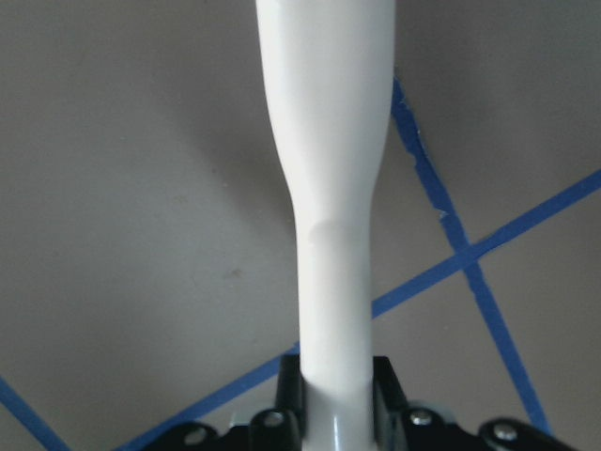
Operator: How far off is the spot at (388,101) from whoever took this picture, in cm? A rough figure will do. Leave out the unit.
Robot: 13
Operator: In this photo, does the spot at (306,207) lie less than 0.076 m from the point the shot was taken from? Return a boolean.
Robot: false
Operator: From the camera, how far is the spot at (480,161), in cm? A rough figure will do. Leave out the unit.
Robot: 22
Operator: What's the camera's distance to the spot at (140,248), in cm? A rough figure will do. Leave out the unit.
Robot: 21
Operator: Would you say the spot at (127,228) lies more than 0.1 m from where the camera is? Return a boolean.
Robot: true
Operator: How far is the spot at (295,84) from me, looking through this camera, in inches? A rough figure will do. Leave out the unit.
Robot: 5
